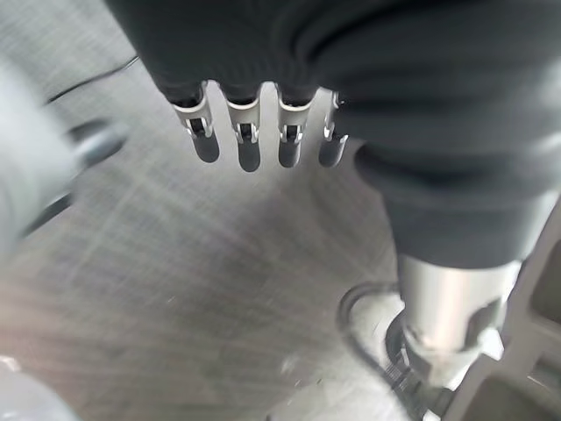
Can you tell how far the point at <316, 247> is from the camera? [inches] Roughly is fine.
~40 inches

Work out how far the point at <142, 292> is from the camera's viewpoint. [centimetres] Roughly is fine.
~65 centimetres

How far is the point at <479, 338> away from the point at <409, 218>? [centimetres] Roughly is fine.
~5 centimetres

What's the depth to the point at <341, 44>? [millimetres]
~57 millimetres

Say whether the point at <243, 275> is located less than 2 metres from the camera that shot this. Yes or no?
Yes

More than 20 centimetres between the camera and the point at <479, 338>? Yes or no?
No

